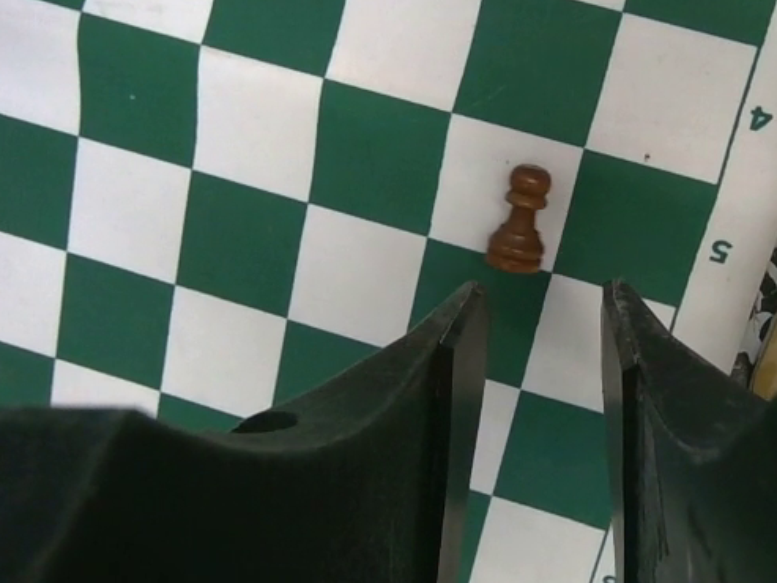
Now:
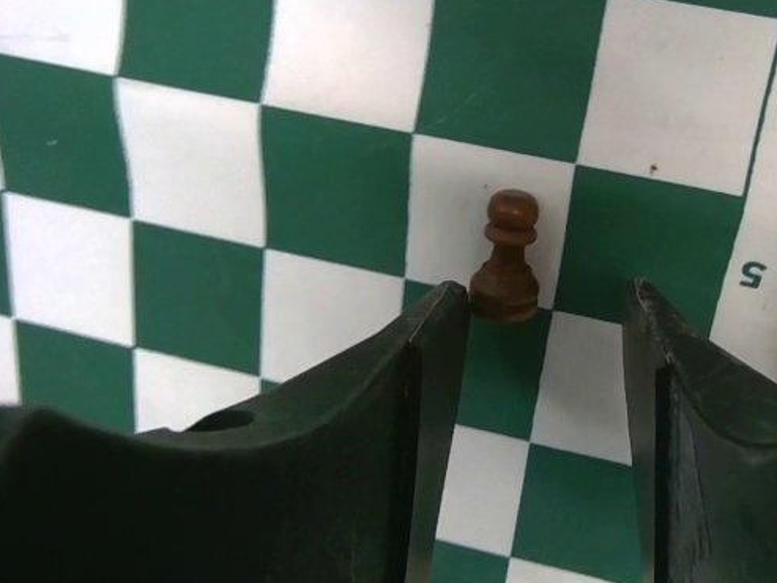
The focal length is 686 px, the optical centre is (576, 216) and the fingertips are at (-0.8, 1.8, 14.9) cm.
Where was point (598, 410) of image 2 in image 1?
[578, 349]
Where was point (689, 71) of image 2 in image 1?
[682, 81]
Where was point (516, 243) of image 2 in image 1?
[530, 207]
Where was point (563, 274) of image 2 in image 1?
[564, 241]
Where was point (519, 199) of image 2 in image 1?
[536, 171]
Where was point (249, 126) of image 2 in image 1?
[311, 96]
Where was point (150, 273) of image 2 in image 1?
[200, 218]
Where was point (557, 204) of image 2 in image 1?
[565, 179]
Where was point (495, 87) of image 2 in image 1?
[524, 81]
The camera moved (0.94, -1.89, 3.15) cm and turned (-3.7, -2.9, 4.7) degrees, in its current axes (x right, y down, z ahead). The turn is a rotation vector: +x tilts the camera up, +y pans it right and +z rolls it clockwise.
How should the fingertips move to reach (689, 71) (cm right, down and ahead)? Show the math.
Same point in image 1: (682, 81)
Lens distortion: small
With the camera's turn undone = (682, 81) rotated by (3.7, 2.9, -4.7) degrees = (706, 23)
Disparity in y = 23 - 71 = -48 px
Pixels from centre = 23 - 216 = -193 px
Depth = (focal length · move down - pixels from centre · move ahead) / disparity = (686 · (-1.89) - (-193) · 3.15) / (-48) = (-1296.54 - (-607.95)) / (-48) = -688.59 / (-48) = 14.3 cm
Right of the camera = (x - centre x) · depth / focal length = (689 - 576) · 14.3 / 686 = 2.4 cm
Down from the camera = (y - centre y) · depth / focal length = (71 - 216) · 14.3 / 686 = -3.0 cm
From the fingertips = (right, down, depth) - fingertips = (2.4, -3.0, 14.3) - (-0.8, 1.8, 14.9) = (3.2, -4.8, -0.6) cm
Would closing now pinch that exact spot? no
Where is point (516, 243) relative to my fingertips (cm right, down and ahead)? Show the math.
Same point in image 1: (530, 207)
Lens distortion: small
With the camera's turn undone = (530, 207) rotated by (3.7, 2.9, -4.7) degrees = (562, 165)
Disparity in y = 165 - 243 = -78 px
Pixels from centre = 165 - 216 = -51 px
Depth = (focal length · move down - pixels from centre · move ahead) / disparity = (686 · (-1.89) - (-51) · 3.15) / (-78) = (-1296.54 - (-160.65)) / (-78) = -1135.89 / (-78) = 14.6 cm
Right of the camera = (x - centre x) · depth / focal length = (516 - 576) · 14.6 / 686 = -1.3 cm
Down from the camera = (y - centre y) · depth / focal length = (243 - 216) · 14.6 / 686 = 0.6 cm
From the fingertips = (right, down, depth) - fingertips = (-1.3, 0.6, 14.6) - (-0.8, 1.8, 14.9) = (-0.5, -1.2, -0.3) cm
Would closing now pinch that exact spot? maybe
